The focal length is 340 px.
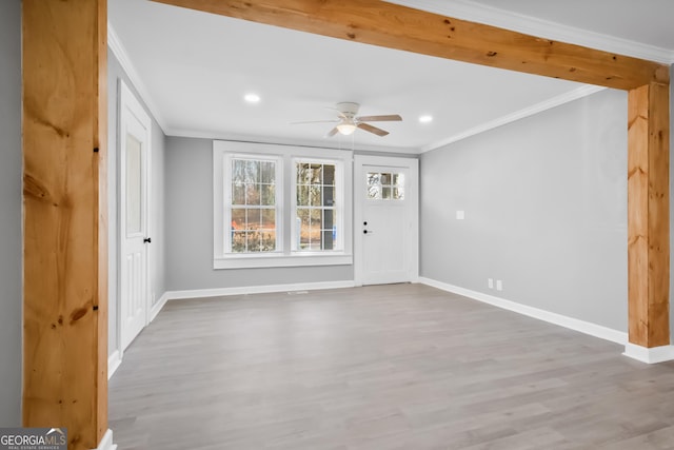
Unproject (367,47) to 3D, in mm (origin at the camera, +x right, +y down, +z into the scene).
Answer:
(236, -1392, 2678)

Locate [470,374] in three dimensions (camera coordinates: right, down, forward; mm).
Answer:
(999, 1121, 2553)

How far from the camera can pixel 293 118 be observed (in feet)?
14.7

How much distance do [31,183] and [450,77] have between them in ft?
10.7

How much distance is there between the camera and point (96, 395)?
1.55 metres

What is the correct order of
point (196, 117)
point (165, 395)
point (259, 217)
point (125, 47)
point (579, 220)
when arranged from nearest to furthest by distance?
point (165, 395)
point (125, 47)
point (579, 220)
point (196, 117)
point (259, 217)

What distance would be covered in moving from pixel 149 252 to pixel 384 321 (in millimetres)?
2806

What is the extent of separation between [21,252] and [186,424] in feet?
4.00

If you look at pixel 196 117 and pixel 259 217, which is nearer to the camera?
pixel 196 117

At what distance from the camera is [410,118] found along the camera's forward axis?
4.52 meters

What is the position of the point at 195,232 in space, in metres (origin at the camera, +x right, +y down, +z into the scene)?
(-2.17, 0.11, 5.21)

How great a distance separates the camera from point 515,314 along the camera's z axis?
166 inches

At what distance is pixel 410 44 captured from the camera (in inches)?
85.8

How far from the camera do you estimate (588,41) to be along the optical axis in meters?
2.59

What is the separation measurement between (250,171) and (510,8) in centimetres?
420

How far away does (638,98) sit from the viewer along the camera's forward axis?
9.35ft

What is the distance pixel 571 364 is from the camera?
275cm

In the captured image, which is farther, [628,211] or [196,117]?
[196,117]

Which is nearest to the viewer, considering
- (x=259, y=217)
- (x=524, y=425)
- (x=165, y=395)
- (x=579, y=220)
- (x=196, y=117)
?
(x=524, y=425)

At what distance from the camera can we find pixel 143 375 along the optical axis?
2.54 m

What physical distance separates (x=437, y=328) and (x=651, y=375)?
169cm

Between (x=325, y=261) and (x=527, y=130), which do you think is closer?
(x=527, y=130)

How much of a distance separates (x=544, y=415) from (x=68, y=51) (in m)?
3.14
